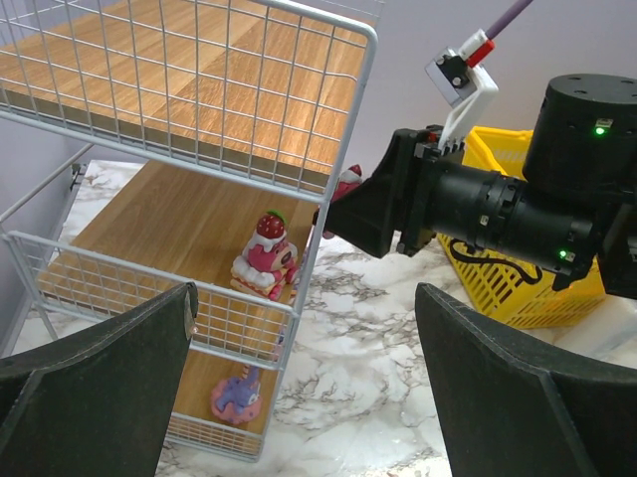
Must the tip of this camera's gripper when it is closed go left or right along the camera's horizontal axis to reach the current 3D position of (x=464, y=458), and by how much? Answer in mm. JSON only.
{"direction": "right", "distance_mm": 44}

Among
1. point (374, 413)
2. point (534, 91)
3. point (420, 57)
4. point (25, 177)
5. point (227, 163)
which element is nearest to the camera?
point (227, 163)

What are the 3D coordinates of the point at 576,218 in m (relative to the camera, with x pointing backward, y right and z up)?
(-0.248, 0.164, 0.016)

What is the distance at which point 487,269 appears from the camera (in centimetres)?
67.8

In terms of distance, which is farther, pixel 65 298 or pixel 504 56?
pixel 504 56

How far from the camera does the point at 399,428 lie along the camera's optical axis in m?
0.532

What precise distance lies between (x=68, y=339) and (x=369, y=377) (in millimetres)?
533

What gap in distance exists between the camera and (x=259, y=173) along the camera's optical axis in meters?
0.190

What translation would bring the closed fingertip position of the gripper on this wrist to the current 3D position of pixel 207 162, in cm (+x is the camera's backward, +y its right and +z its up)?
(-4.1, -4.9, 5.8)

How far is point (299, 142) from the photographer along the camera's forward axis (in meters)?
0.197

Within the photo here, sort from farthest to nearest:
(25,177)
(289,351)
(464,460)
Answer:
(25,177) → (289,351) → (464,460)

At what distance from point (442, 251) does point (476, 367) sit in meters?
0.755

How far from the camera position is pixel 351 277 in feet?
2.325

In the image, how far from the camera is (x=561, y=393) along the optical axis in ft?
0.194

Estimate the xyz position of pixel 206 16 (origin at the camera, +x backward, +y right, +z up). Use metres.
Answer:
(-0.302, -0.090, 0.177)

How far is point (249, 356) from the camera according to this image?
303 mm

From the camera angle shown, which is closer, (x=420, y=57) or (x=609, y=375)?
(x=609, y=375)

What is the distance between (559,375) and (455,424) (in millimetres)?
53

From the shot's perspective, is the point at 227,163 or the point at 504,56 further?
the point at 504,56

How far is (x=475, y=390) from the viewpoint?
9.3 centimetres

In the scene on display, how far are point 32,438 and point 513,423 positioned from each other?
0.087 metres

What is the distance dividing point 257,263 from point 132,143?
13.8 cm

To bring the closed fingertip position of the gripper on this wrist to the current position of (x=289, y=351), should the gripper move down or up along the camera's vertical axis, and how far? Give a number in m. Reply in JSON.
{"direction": "down", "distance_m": 0.060}

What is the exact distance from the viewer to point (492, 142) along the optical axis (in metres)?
0.723

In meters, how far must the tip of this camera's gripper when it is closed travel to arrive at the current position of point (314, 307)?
0.501

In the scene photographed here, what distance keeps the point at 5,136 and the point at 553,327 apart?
3.068 ft

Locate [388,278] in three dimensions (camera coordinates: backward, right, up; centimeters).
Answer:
(-72.7, 12.6, -6.6)
